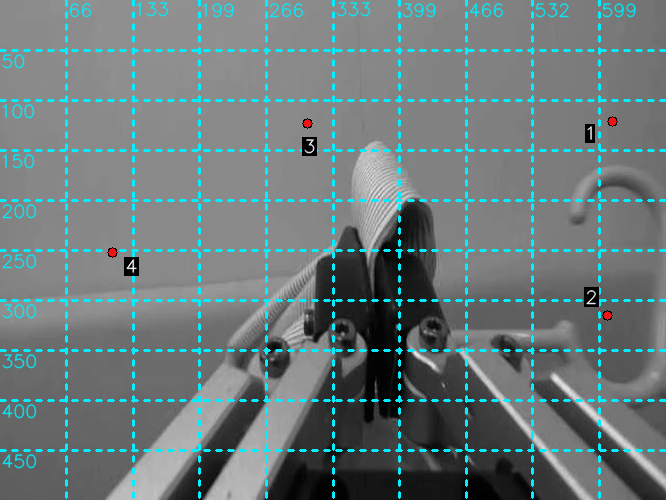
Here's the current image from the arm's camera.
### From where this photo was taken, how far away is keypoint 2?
about 675 mm

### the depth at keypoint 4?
about 760 mm

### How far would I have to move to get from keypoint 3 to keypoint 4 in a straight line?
about 489 mm

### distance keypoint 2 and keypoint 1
about 301 mm

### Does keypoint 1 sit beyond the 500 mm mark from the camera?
yes

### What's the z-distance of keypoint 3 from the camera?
about 721 mm

